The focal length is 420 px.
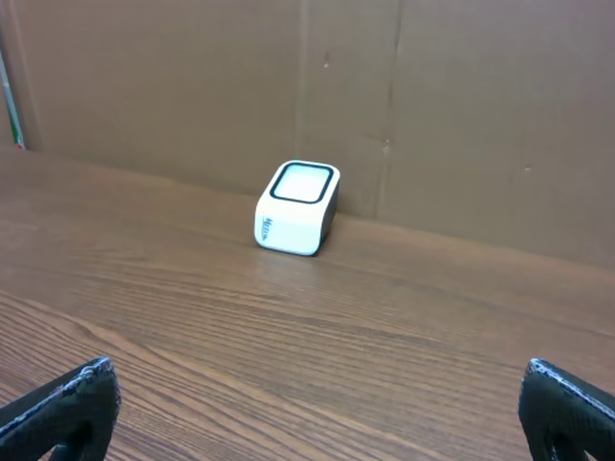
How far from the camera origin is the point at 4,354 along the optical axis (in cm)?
35.8

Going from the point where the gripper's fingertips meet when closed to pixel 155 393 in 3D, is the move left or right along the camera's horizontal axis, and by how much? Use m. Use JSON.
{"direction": "left", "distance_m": 0.121}

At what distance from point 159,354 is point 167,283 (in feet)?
0.374

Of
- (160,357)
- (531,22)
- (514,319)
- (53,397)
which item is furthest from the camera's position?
(531,22)

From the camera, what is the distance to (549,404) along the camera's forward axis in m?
0.082

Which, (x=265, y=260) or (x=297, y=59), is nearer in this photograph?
(x=265, y=260)

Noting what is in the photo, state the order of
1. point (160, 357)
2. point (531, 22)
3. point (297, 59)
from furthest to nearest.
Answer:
point (297, 59) → point (531, 22) → point (160, 357)

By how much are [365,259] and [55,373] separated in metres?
0.353

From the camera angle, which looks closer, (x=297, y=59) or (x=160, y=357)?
(x=160, y=357)

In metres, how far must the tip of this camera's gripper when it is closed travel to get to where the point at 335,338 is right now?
0.308

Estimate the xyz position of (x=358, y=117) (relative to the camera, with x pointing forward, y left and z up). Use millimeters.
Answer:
(616, -76, 169)

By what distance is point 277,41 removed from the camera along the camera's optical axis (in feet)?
2.049

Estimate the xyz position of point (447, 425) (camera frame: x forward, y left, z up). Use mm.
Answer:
(309, -106, -147)

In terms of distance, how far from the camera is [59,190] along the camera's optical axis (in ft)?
2.344

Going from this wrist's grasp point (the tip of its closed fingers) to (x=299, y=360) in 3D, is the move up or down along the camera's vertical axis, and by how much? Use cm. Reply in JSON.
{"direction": "down", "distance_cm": 8.0}

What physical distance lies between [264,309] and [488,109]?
1.270 feet

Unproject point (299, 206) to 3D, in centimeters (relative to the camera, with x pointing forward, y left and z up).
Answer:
(52.9, 1.0, 3.0)

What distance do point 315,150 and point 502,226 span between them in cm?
30.3

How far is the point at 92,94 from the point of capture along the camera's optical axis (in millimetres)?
822

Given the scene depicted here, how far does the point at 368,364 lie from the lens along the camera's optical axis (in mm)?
365

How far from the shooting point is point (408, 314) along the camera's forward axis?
0.435m

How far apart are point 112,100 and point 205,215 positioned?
360 millimetres

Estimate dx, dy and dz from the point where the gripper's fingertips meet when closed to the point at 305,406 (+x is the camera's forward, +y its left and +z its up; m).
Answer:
(0.226, 0.003, -0.102)

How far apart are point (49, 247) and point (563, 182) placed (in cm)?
66.8

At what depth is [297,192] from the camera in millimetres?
552

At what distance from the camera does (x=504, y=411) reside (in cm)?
32.3

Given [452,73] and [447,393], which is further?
[452,73]
